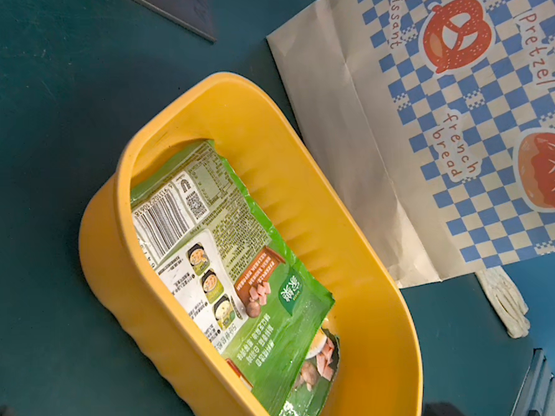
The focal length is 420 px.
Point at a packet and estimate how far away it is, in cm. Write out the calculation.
Location: (247, 291)
Endpoints: (156, 172), (327, 390)
Size in the image = sqrt((327 - 156)**2 + (390 - 172)**2) = 277 px
Physical size ~ 17.5 cm
Distance from the camera = focal length * physical size / size in the image = 420 * 17.5 / 277 = 26.5 cm
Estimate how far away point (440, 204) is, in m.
0.332
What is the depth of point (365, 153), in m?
0.365
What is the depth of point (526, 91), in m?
0.290
